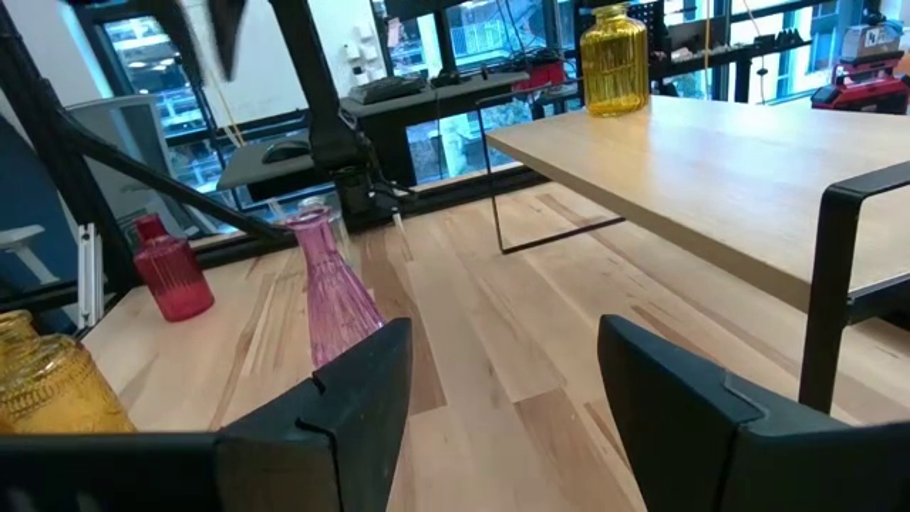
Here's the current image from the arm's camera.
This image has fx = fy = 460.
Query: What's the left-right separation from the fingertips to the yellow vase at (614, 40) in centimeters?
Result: right: 12.7 cm
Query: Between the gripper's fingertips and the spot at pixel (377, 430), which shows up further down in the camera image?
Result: the spot at pixel (377, 430)
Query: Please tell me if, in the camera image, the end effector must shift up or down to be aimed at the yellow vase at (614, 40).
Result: up
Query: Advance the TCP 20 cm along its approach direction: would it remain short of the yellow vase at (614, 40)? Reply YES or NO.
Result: YES
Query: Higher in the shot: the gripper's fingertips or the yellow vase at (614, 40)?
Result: the yellow vase at (614, 40)
